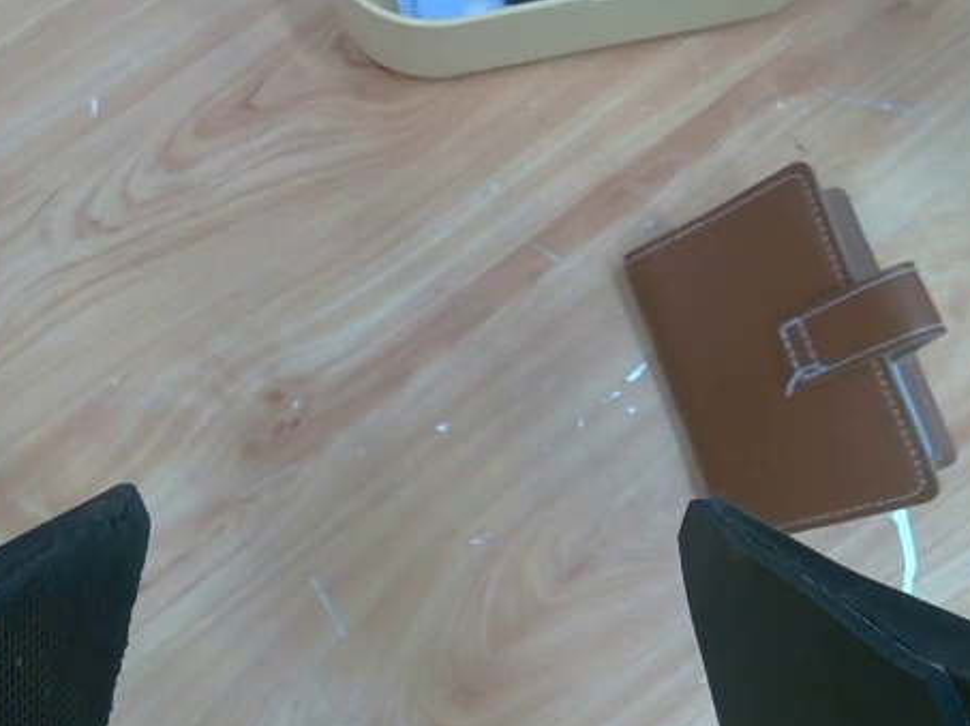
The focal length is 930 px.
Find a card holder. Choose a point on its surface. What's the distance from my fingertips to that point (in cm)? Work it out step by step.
Where the fingertips would meet: at (412, 499), depth ~ 14.9 cm
Card holder: at (789, 330), depth ~ 27.9 cm
Forward = object depth - fingertip depth = 27.9 - 14.9 = 13.0 cm
Right of the fingertips ~ 11.3 cm
Down from the fingertips ~ -3.5 cm
Distance = sqrt(forward**2 + right**2 + down**2) = sqrt(13.0**2 + 11.3**2 + (-3.5)**2) = 17.6 cm
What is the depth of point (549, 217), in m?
0.332
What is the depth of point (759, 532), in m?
0.119
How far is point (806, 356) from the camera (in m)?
0.276
